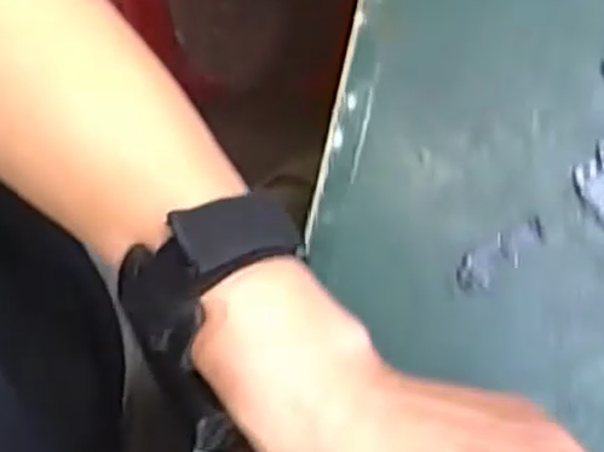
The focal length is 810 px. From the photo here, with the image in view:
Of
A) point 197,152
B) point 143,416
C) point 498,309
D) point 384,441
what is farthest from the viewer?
point 143,416

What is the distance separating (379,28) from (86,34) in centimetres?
12.5

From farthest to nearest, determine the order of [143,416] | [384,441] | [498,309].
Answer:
[143,416]
[498,309]
[384,441]

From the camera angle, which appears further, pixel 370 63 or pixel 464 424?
pixel 370 63

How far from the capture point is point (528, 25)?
0.339m

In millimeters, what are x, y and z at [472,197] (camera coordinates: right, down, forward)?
(70, -12, 326)

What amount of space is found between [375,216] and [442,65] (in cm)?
7.1

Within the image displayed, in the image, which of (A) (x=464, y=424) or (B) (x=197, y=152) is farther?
(B) (x=197, y=152)

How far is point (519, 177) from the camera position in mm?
326

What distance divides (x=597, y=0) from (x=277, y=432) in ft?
0.754

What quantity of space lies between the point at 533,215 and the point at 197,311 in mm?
149

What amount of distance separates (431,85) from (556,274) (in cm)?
9.4

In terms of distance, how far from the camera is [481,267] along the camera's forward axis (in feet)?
1.051

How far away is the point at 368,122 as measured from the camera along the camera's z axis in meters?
0.336

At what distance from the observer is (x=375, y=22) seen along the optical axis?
0.341m

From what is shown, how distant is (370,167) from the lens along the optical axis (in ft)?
1.097

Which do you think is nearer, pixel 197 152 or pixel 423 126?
pixel 197 152

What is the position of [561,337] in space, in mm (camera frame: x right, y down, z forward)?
(103, 45, 317)

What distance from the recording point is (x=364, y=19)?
34.1 cm

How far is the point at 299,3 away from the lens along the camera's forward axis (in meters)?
0.957

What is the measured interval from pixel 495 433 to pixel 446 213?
107mm

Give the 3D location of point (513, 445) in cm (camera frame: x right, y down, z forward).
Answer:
(6.4, 6.7, 24.2)

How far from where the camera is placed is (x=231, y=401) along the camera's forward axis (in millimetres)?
244
